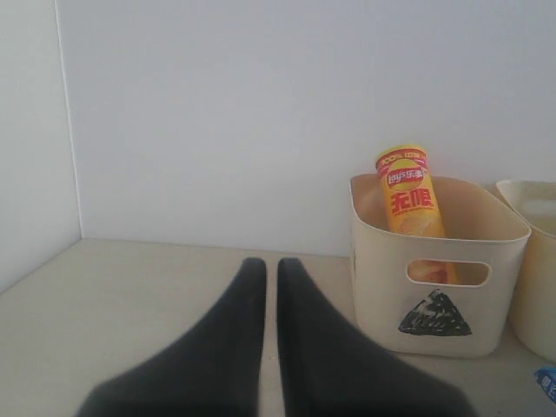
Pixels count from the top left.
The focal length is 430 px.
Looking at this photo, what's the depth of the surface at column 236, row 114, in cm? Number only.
67

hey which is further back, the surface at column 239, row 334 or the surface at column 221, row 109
surface at column 221, row 109

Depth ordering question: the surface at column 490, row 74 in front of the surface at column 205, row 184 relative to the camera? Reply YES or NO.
YES

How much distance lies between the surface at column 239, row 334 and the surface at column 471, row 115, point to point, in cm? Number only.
63

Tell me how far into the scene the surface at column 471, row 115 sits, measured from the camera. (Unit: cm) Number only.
62

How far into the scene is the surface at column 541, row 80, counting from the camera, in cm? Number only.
59

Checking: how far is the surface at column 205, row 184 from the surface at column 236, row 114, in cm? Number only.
13

